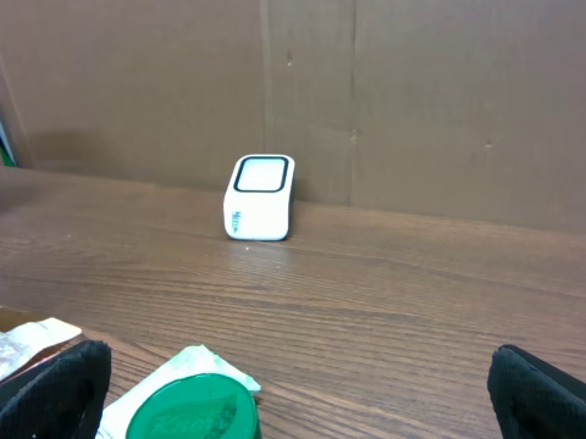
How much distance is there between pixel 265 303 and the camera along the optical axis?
423 mm

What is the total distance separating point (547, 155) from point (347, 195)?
0.288 meters

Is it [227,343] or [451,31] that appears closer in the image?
[227,343]

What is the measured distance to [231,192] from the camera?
0.550 meters

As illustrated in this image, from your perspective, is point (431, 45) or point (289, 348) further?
point (431, 45)

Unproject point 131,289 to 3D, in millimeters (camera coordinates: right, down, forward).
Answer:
(-185, 80, 456)

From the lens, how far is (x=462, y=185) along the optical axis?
57.5 cm

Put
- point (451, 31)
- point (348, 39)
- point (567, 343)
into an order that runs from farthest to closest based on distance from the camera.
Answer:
point (348, 39)
point (451, 31)
point (567, 343)

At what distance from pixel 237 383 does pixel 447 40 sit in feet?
1.607

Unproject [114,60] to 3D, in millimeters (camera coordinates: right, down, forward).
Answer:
(-328, -293, 729)

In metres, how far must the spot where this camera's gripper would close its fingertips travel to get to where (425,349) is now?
0.294

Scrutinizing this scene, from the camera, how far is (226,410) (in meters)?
0.207

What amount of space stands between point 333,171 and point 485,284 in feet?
0.975

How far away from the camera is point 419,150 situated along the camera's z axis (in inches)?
22.78

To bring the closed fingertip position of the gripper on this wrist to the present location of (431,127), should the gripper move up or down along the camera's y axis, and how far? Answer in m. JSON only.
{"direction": "up", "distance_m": 0.166}

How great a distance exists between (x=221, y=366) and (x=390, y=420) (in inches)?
5.26

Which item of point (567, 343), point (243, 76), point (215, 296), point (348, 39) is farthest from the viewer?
point (243, 76)

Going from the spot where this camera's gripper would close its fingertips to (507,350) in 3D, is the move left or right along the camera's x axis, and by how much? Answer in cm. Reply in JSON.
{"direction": "right", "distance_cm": 4.6}

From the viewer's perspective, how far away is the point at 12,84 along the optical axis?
33.81 inches

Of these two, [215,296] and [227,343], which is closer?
[227,343]

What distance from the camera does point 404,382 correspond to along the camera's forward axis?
32.1 centimetres

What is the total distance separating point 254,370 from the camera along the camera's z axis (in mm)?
339

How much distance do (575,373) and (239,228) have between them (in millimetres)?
398

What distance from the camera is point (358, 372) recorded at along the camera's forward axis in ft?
1.089

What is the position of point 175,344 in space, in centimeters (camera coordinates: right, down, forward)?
(-11.0, 11.7, 37.2)

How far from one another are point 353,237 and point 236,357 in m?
0.262

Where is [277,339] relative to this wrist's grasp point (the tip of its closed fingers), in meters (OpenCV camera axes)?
(-0.016, 0.078, 0.276)
